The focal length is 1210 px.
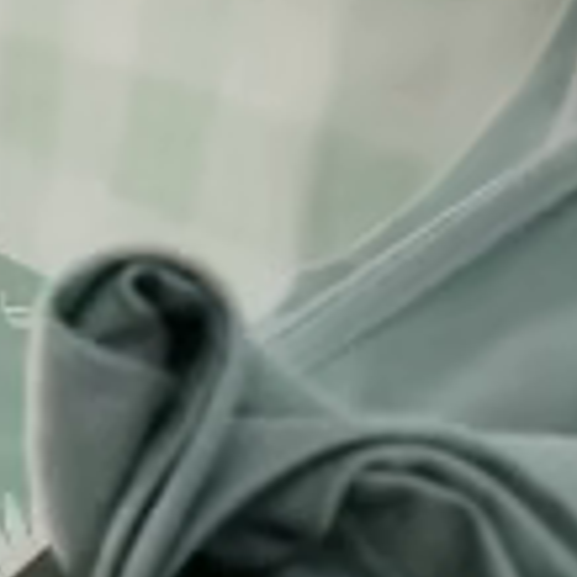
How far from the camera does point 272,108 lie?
34.4 centimetres

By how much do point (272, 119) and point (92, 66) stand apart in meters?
0.085

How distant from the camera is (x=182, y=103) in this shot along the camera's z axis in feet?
1.211

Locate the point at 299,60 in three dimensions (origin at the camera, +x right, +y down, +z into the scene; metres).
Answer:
(0.003, -0.062, 0.335)

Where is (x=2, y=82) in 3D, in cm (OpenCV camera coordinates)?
(-10.4, -7.6, 43.8)

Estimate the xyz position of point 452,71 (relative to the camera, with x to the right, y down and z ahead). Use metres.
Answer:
(0.039, -0.052, 0.303)

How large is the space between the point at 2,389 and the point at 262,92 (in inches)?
6.81

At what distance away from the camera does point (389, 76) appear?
0.316m

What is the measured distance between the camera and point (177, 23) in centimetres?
36.8

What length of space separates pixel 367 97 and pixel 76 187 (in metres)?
0.129

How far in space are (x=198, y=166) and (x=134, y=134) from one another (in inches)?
1.23

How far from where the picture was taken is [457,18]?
11.83 inches

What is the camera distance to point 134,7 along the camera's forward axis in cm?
38.0

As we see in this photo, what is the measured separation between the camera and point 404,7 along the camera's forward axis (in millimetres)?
310

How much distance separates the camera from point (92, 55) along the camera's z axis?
1.306 feet

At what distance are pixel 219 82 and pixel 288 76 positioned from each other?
27 millimetres

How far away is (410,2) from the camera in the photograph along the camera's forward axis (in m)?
0.309
